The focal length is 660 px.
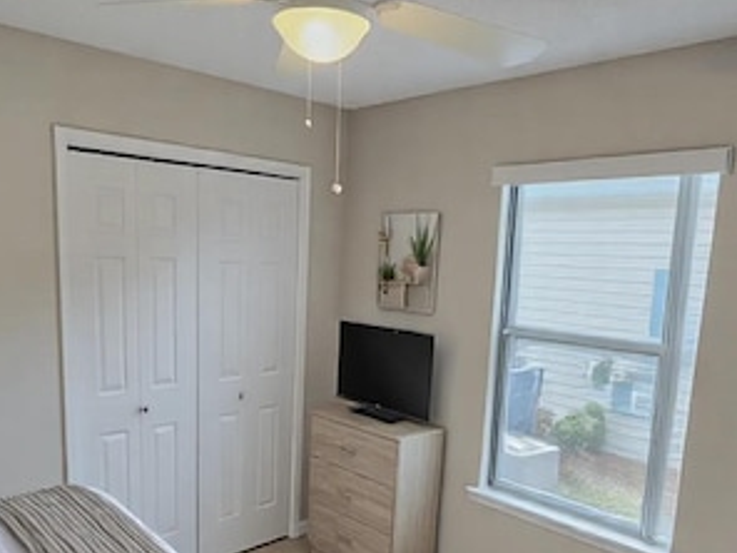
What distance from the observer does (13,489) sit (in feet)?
8.67

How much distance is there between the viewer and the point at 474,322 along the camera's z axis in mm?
3173

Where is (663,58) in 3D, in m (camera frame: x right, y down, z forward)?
(1.08, -0.78, 2.61)

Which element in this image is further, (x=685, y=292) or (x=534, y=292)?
(x=534, y=292)

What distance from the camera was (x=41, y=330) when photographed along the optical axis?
2708 millimetres

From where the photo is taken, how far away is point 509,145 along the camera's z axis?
3081 mm

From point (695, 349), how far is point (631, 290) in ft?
1.18

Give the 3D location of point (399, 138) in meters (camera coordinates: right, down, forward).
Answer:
(0.15, -0.69, 3.56)

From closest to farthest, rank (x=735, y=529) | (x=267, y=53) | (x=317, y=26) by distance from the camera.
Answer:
(x=317, y=26) → (x=735, y=529) → (x=267, y=53)

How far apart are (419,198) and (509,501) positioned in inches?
61.0

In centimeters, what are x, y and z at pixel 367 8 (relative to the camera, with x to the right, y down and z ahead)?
(-1, -61, 165)

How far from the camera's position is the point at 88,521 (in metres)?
2.10

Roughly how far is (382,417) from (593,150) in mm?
1594

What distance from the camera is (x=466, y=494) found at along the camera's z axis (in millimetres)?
3142

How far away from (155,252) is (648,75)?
7.16 feet

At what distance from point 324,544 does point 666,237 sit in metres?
2.22

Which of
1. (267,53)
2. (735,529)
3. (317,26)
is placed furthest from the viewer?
(267,53)

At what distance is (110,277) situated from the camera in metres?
2.93

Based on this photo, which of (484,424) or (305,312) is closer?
(484,424)

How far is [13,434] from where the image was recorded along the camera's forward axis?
2634 millimetres

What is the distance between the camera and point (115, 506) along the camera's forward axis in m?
2.24

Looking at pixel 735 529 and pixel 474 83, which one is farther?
pixel 474 83

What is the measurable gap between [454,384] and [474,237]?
0.72 meters
